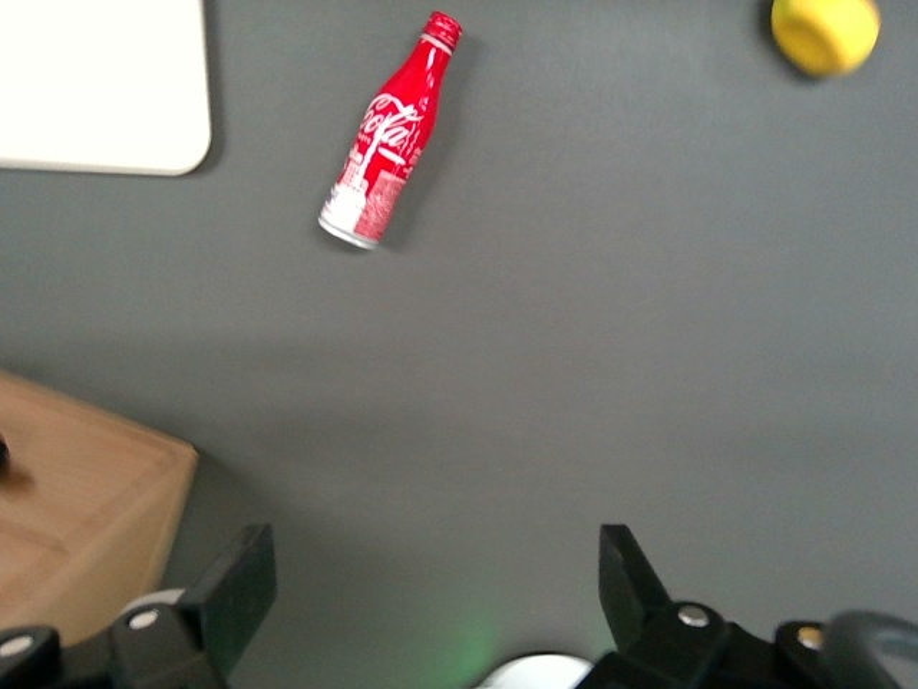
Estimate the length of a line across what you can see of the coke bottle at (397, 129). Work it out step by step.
Real size ~ 5.2 cm
Endpoints: (364, 113), (426, 143)
Size in pixels = sqrt((426 - 364)**2 + (143 - 113)**2) = 69 px
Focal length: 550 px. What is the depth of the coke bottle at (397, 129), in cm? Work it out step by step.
Depth = focal length * real size / size in pixels = 550 * 5.2 / 69 = 41.4 cm
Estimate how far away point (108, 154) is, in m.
0.460
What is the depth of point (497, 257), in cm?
49.3
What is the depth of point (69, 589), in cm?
36.1
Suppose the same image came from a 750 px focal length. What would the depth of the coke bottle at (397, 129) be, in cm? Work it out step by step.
Depth = focal length * real size / size in pixels = 750 * 5.2 / 69 = 56.5 cm
